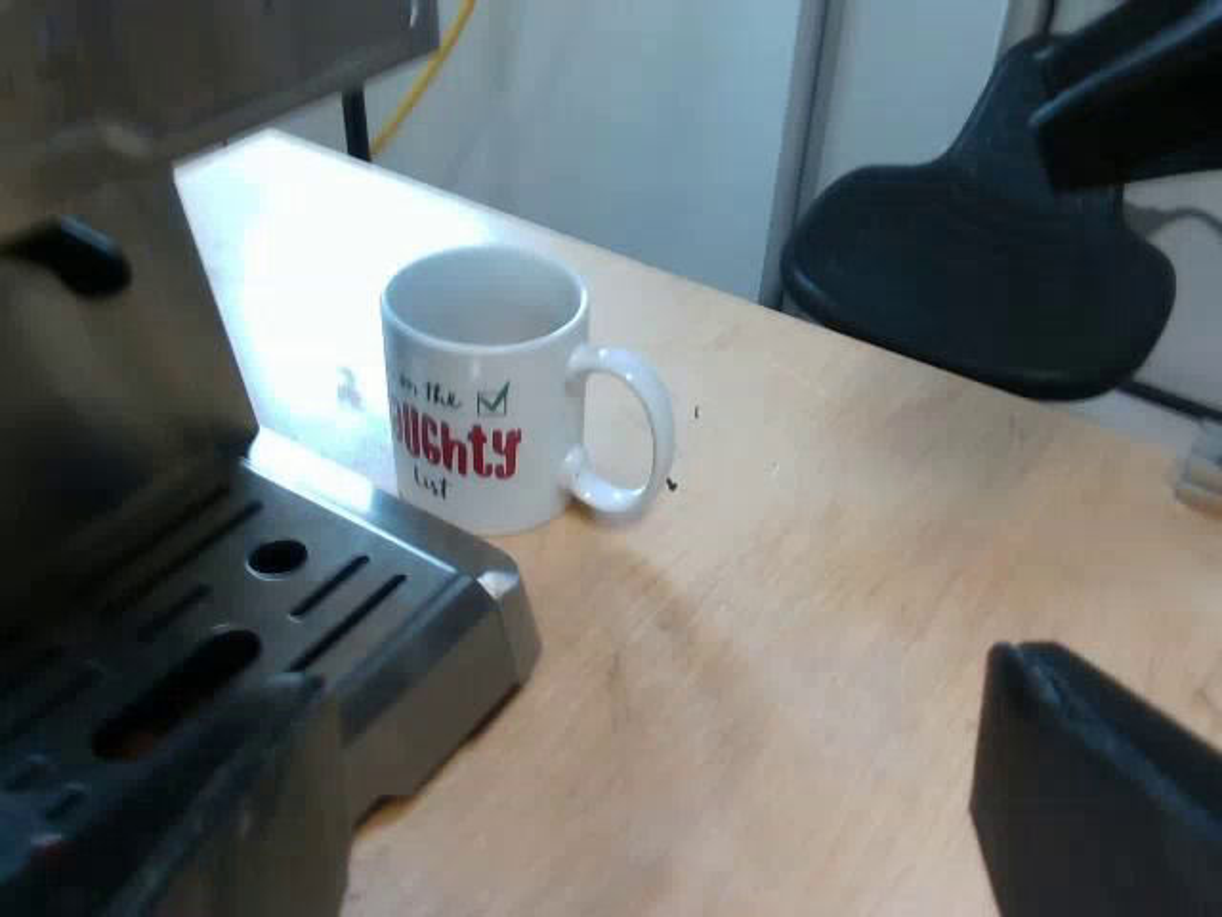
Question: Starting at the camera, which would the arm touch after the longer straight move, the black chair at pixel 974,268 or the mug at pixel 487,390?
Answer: the black chair

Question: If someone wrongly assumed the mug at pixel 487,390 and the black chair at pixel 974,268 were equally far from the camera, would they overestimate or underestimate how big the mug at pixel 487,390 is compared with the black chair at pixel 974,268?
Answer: overestimate

